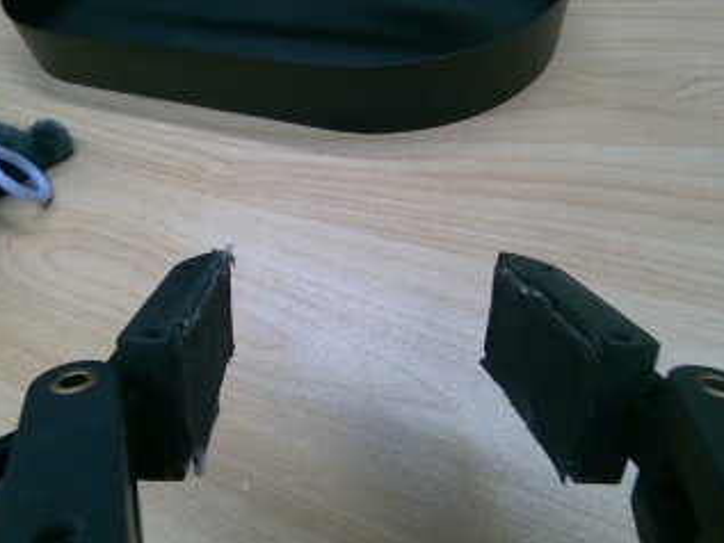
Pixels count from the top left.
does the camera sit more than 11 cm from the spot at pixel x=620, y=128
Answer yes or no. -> Yes.
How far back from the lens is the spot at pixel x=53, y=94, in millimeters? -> The camera is 241 mm from the spot at pixel x=53, y=94.
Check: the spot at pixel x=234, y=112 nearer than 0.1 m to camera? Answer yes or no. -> No.
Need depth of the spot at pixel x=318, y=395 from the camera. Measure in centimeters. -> Estimated at 13.7 cm.
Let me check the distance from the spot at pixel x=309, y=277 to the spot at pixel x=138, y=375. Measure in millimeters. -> The distance is about 95 mm.
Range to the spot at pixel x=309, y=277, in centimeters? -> That's 16.1 cm.
